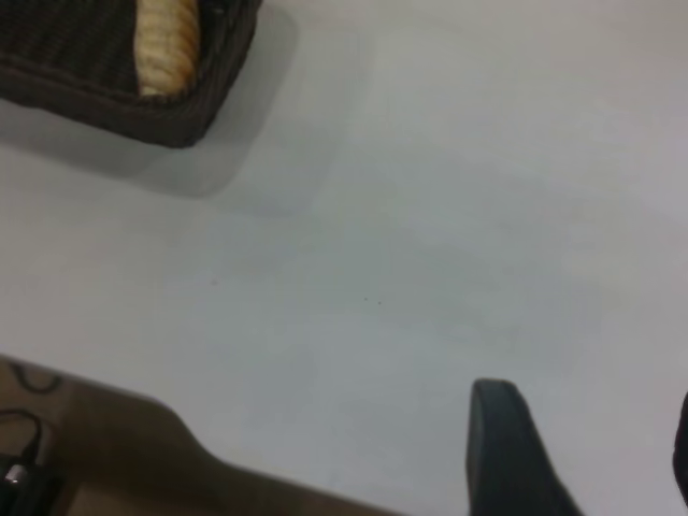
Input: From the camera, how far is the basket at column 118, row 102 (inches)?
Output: ~15.8 inches
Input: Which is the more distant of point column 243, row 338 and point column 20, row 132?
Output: Point column 20, row 132
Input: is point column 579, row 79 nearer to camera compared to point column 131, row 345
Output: No
